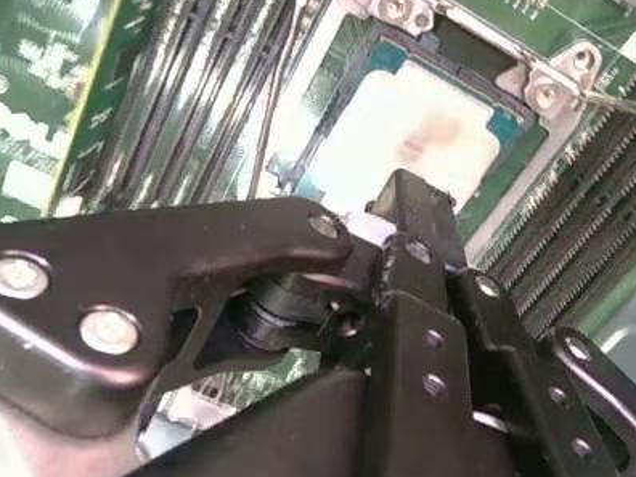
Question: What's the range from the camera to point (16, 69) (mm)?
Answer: About 186 mm from the camera.

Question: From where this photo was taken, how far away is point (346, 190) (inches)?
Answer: Approximately 7.3 in.

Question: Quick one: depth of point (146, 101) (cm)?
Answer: Approximately 18.4 cm.

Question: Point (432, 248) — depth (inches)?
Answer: Depth: 4.9 in.

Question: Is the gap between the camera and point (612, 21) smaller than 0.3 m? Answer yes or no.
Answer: yes

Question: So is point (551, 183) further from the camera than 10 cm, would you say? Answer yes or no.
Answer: yes

